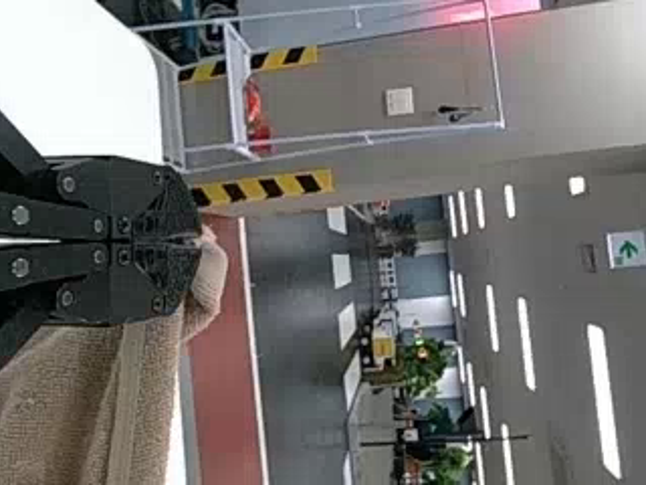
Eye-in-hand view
Estimate how far from the lens the surface at (x=202, y=342) is. Round it. -> ~8 feet
From this vantage point, how far off is the surface at (x=261, y=166)? Round it. -> ~7 feet
What's the front-to-back distance from the surface at (x=112, y=71) to the surface at (x=273, y=170), relative to the camera? Round it. -> ~5 feet
How far does the surface at (x=624, y=114) lie from the point of view of this shot? Round it. -> ~6 feet
How far does the camera sit from the surface at (x=243, y=118)? Round it. -> ~6 feet
How far apart, point to point, are the surface at (x=202, y=342) and the surface at (x=243, y=118)? Round it. -> ~4 feet
Give an estimate of the distance between the surface at (x=112, y=71) and the surface at (x=261, y=166). Round it. -> ~5 feet
Find the distance between the surface at (x=330, y=368) and the camera. Round it. -> ~19 feet
